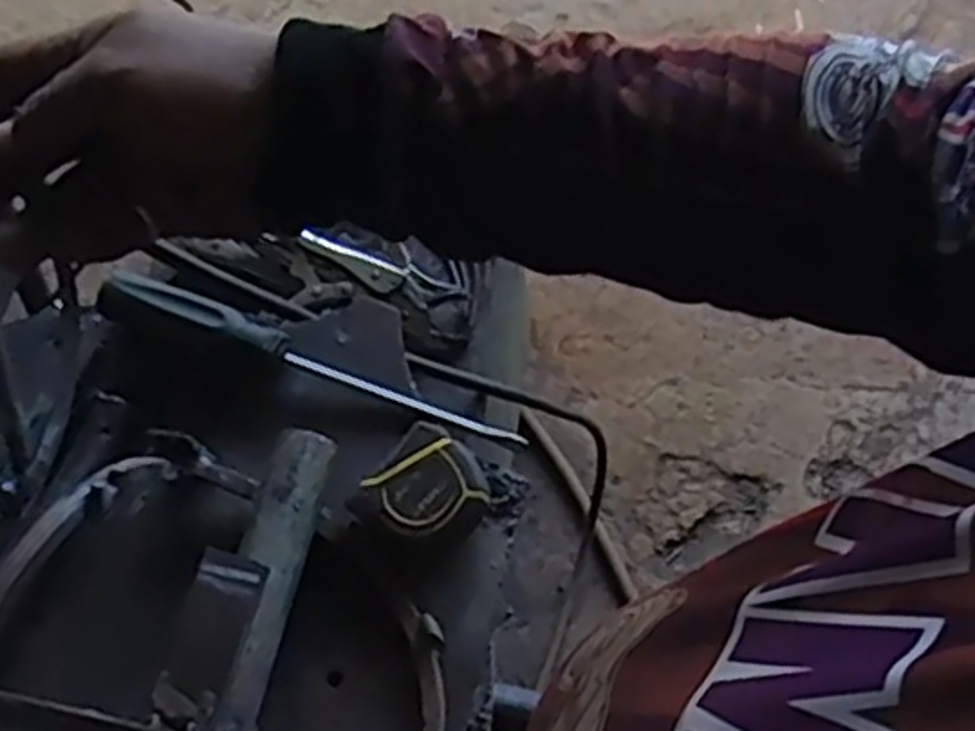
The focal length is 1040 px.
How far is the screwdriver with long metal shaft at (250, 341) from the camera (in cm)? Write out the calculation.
Opposite edges: (100, 310), (522, 438)
Real span: about 23.8 cm
Span in the image = sqrt((522 - 100)^2 + (438 - 310)^2) = 441 px
Depth = focal length * real span / span in the image = 1040 * 23.8 / 441 = 56.1 cm
